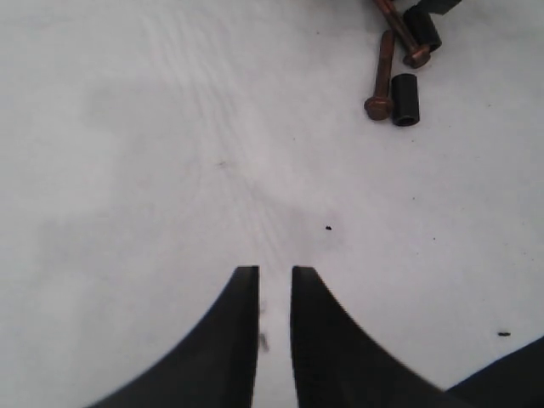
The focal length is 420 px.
Compute the depth of the sleeve @ [405, 89] in camera coordinates. Give it in inches.
12.1 inches
Compare the depth of the bolt @ [382, 76] and the spot at pixel [53, 153]; which is closer to the camera?
the spot at pixel [53, 153]
From the camera's point of view, is the spot at pixel [125, 35] or the spot at pixel [333, 326] farther away?
the spot at pixel [125, 35]
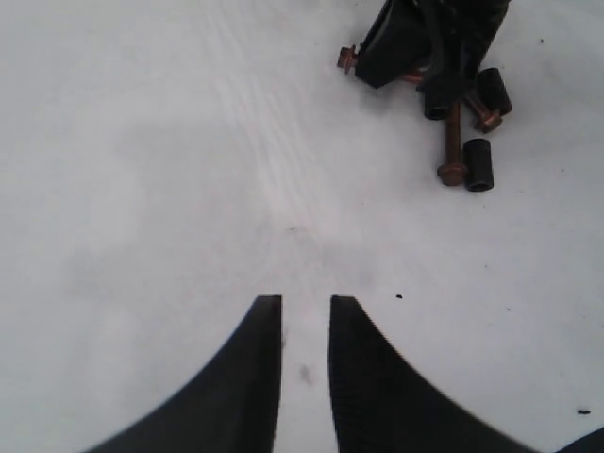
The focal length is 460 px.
Compute the depth of the sleeve @ [477, 163] in camera coordinates. Give it in inches.
13.0 inches
Compare the depth of the spot at pixel [244, 370] and the spot at pixel [206, 63]; which is closer to the camera?
the spot at pixel [244, 370]
From the camera's point of view, is the spot at pixel [16, 171] or the spot at pixel [126, 60] farther away?
the spot at pixel [126, 60]
